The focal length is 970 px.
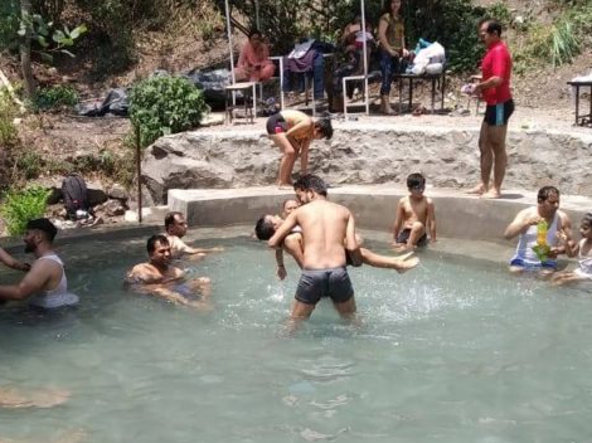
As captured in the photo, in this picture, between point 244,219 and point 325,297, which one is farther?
point 244,219

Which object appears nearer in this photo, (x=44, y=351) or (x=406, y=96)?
(x=44, y=351)

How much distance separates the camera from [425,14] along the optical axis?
687 inches

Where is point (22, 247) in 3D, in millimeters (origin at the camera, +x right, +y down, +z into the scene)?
(-3104, 287, 10755)

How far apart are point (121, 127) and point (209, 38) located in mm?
5698

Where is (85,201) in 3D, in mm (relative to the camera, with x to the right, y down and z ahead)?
(-2859, -265, 12977)

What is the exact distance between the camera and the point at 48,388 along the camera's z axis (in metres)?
6.69

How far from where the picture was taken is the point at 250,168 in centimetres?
1262

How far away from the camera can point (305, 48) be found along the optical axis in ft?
49.2

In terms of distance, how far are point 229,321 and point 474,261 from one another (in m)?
2.94

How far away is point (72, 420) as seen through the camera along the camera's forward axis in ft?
20.1

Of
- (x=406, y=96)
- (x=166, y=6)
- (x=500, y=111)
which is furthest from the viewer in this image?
(x=166, y=6)

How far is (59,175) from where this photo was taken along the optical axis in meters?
14.1

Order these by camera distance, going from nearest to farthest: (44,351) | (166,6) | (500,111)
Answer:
(44,351) < (500,111) < (166,6)

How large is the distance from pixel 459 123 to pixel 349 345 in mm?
5837

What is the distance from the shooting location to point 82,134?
1526 centimetres

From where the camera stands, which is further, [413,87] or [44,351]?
[413,87]

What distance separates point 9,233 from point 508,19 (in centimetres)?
991

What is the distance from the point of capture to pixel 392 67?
1522 centimetres

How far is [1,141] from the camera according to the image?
14.7m

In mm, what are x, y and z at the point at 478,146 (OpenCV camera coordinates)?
(2109, -854, 11673)

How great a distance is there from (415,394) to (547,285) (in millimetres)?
2808

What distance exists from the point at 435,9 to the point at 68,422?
1299cm
